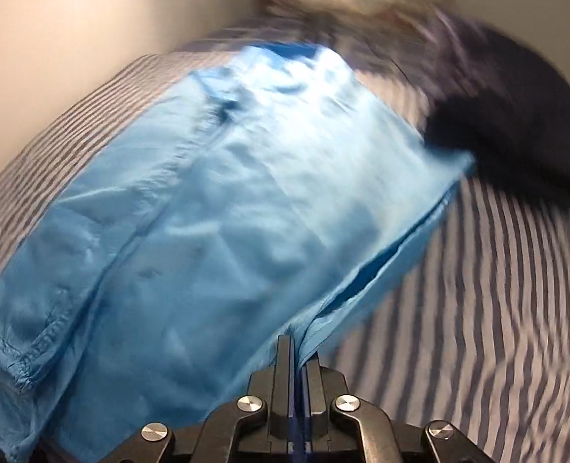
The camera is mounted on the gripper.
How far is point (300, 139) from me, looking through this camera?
Around 0.380 m.
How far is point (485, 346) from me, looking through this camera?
Around 0.226 m.
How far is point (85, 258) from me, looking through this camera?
Around 0.269 m.
